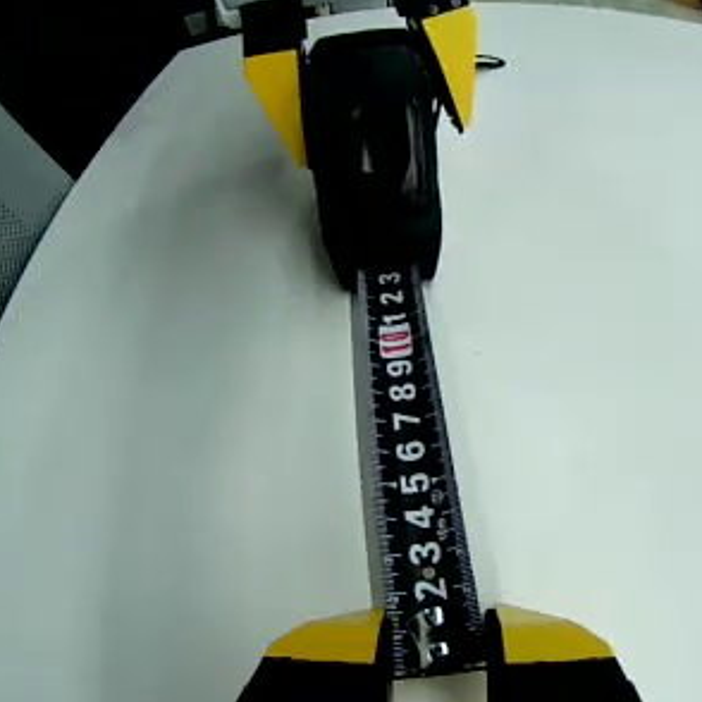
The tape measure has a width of 0.024 m.
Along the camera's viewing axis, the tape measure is 0.121 m out.
